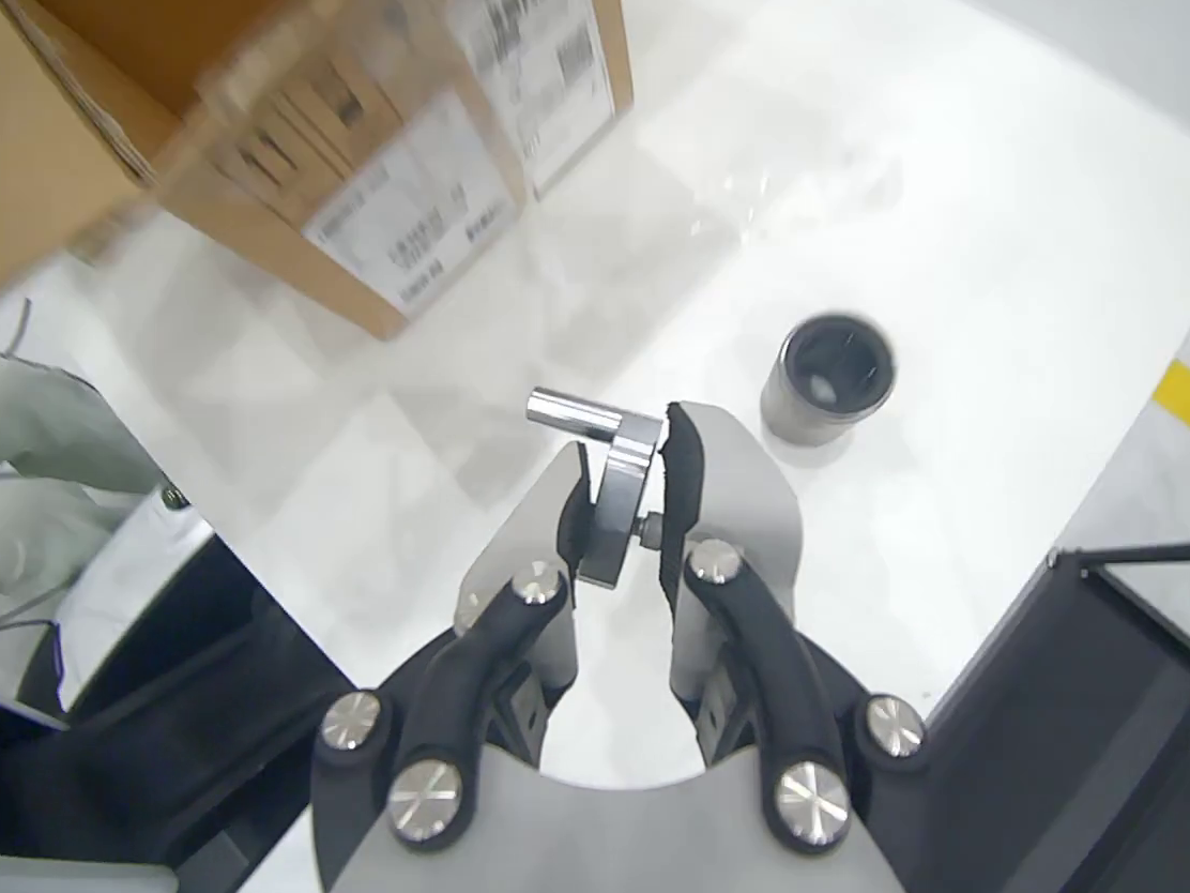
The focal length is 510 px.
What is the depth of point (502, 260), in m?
0.331
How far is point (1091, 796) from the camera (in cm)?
67.3
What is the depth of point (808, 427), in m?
0.250
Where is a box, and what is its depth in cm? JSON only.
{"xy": [295, 95], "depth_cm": 18.5}
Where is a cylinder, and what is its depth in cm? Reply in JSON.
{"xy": [827, 375], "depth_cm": 25.5}
